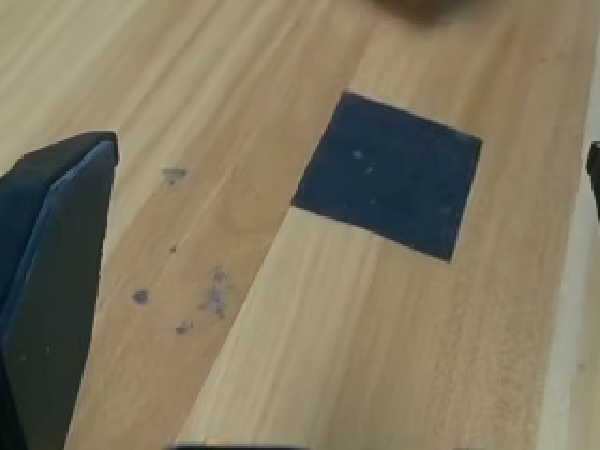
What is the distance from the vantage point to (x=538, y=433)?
213mm

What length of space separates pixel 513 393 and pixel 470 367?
0.48 inches

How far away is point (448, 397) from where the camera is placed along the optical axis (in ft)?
0.71

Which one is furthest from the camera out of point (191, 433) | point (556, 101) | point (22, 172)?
point (556, 101)

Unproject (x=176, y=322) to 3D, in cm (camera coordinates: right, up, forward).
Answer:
(-3.1, -2.4, 21.9)

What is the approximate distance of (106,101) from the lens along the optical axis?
0.871 feet

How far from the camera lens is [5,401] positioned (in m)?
0.08

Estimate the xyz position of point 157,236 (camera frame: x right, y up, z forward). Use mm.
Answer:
(-39, -3, 235)

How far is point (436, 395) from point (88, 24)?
0.561ft

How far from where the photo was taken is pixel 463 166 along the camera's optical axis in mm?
269

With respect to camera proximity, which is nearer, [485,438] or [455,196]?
[485,438]

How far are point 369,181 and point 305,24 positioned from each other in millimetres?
76

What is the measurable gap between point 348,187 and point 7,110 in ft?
0.35

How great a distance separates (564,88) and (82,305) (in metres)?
0.23

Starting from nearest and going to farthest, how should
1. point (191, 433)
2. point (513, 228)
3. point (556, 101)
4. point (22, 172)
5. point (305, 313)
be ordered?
point (22, 172)
point (191, 433)
point (305, 313)
point (513, 228)
point (556, 101)

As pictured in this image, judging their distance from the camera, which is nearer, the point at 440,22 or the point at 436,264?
the point at 436,264

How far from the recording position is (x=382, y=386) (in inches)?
8.50

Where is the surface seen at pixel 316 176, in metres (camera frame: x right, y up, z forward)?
(0.005, 0.015, 0.258)

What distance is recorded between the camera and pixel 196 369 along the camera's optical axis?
0.695 ft

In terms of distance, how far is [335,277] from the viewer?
0.23m

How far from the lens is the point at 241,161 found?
0.26m

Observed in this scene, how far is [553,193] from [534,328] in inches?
2.08
